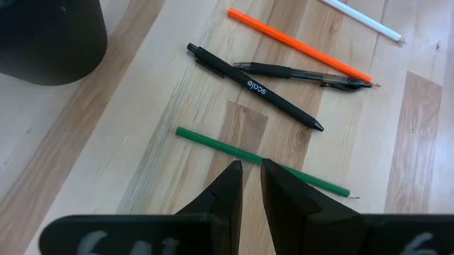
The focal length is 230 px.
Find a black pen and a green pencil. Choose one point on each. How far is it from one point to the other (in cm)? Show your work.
Black pen: pixel (208, 60), depth ≈ 20.8 cm
Green pencil: pixel (191, 135), depth ≈ 19.5 cm
Offset in the image plane ≈ 6.9 cm
Depth offset = 20.8 - 19.5 = 1.3 cm
Straight-line distance = √(offset in the image plane² + depth offset²) = √(6.9² + 1.3²) = 7.0 cm
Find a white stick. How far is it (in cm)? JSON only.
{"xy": [371, 23], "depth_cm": 25.5}
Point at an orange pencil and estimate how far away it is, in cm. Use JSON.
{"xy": [235, 14], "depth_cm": 22.7}
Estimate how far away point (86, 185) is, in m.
0.174
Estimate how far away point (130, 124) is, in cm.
19.0
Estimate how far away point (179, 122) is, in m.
0.198
